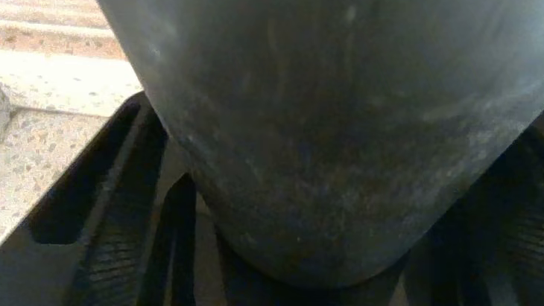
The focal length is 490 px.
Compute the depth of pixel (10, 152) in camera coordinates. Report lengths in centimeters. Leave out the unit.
22.0
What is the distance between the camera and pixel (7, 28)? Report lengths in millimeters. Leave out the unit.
199
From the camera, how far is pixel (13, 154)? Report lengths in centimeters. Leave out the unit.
21.9
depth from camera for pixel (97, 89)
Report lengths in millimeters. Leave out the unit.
211
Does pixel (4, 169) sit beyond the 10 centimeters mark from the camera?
yes
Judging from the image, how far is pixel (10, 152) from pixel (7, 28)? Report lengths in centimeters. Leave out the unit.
5.6
